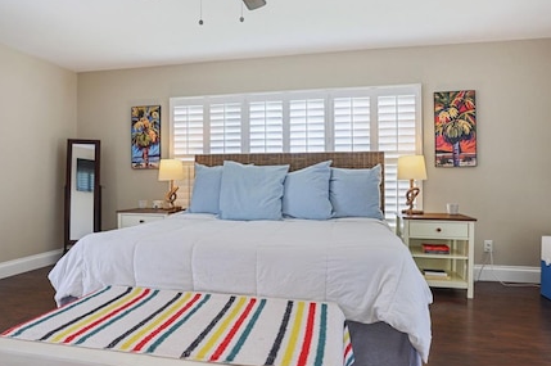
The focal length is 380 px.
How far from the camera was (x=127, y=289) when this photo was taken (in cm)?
196

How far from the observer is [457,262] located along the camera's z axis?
3785 mm

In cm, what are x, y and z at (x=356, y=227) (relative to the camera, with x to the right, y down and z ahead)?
(55, 31, 261)

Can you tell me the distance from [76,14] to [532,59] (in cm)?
429

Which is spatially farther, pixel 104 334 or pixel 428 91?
pixel 428 91

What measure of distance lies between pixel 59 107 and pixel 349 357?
4.65 meters

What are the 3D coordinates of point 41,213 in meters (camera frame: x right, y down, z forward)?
(-2.81, 0.38, 4.51)

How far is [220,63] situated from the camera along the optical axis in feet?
15.0

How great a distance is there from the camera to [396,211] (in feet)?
13.4

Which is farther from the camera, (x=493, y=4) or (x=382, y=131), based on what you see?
(x=382, y=131)

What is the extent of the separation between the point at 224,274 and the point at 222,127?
281 centimetres

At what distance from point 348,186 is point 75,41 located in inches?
122

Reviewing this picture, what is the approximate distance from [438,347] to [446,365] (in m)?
0.25

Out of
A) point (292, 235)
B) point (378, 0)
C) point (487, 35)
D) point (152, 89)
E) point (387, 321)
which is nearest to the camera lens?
point (387, 321)

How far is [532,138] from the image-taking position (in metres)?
3.93

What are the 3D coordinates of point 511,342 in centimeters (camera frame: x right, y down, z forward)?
(149, 101, 241)

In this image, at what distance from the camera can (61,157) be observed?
15.7ft

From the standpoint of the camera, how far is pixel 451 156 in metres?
4.04

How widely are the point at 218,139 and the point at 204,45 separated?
3.38 ft

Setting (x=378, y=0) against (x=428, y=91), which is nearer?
(x=378, y=0)

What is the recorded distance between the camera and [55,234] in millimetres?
4718

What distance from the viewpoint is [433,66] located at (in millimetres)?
4112

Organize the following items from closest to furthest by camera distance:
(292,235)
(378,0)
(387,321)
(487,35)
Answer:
(387,321)
(292,235)
(378,0)
(487,35)
